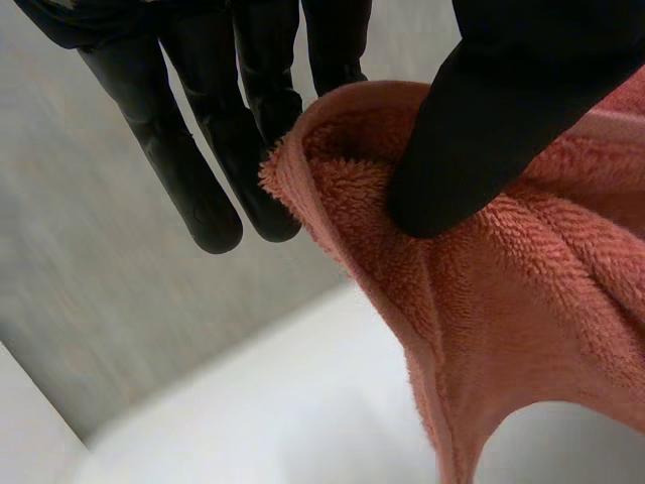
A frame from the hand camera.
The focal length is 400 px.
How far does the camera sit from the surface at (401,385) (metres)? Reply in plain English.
Seen from the camera, the surface at (401,385) lies at a depth of 0.375 metres.

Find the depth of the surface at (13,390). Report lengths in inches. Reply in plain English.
The camera sees the surface at (13,390) at a depth of 22.6 inches.

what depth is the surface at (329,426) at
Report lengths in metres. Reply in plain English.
Looking through the camera, the surface at (329,426) is about 0.372 metres away.

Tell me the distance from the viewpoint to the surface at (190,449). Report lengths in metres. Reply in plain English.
In this image, the depth of the surface at (190,449) is roughly 0.440 metres.

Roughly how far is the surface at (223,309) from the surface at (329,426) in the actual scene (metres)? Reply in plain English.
Measured in 3D, the distance from the surface at (223,309) to the surface at (329,426) is 0.373 metres.

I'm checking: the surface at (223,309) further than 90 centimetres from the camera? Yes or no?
no

